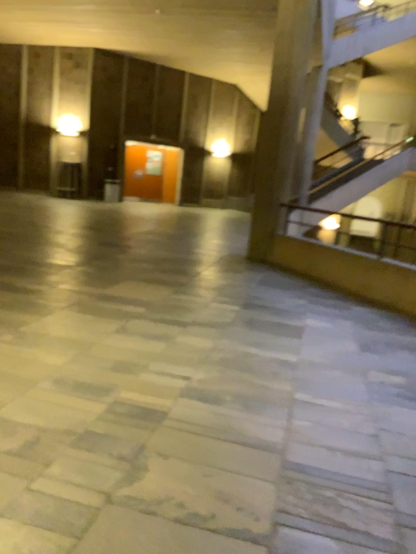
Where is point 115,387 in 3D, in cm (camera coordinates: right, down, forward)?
(-50, 63, 253)

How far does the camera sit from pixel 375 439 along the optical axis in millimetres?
2260

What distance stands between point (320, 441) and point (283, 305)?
92.0 inches

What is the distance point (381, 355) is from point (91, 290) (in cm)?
259

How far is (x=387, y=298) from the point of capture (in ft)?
16.4

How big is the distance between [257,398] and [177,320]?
133cm

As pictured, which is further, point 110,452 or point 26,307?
point 26,307

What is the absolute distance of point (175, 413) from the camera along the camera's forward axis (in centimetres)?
232

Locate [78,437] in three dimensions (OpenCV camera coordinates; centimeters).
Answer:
(-57, 73, 204)

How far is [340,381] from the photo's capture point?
289 cm

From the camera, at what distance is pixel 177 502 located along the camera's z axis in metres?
1.70

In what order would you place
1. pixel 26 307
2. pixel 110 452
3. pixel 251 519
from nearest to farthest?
pixel 251 519 < pixel 110 452 < pixel 26 307

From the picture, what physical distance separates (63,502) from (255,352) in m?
1.80

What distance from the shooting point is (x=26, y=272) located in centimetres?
478

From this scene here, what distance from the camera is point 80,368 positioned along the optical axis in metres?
2.74

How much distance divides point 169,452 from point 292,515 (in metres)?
0.57

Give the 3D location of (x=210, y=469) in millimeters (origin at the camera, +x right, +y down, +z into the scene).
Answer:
(12, 810, 1896)

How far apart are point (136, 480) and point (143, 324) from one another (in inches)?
72.2

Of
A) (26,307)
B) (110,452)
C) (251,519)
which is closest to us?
(251,519)

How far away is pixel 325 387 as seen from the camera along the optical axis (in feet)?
9.11

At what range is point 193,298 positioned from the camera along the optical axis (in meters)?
4.38
